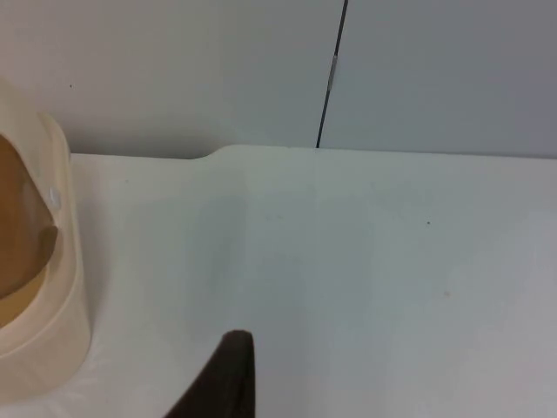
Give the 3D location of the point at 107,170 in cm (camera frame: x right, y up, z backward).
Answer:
(-20.6, 6.6, -64.7)

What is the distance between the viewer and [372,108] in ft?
2.062

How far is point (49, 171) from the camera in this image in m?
0.438

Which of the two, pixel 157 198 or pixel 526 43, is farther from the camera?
pixel 157 198

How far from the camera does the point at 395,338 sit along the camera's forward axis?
21.35 inches

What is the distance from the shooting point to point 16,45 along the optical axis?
55.4 centimetres

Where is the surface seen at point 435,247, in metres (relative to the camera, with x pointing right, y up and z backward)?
(0.182, -0.027, -0.613)

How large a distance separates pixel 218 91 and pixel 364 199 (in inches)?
8.46

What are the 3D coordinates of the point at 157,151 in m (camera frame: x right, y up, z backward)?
(-0.156, 0.096, -0.693)

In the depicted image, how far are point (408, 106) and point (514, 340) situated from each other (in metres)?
0.283

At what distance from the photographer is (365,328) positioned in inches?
21.51

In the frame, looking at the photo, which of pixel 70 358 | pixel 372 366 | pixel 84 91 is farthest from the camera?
pixel 84 91

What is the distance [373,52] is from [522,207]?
0.900 ft

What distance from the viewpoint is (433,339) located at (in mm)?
545

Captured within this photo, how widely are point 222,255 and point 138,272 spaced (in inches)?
3.56

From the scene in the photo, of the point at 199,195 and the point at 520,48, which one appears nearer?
the point at 520,48

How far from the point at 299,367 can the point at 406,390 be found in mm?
103

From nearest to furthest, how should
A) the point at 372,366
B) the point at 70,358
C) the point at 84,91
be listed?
1. the point at 70,358
2. the point at 372,366
3. the point at 84,91

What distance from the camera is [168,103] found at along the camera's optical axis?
621 millimetres

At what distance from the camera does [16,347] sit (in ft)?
1.229

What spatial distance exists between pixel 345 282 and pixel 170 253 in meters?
0.194

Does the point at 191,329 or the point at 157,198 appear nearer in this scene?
the point at 191,329

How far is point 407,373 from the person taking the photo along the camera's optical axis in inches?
20.53
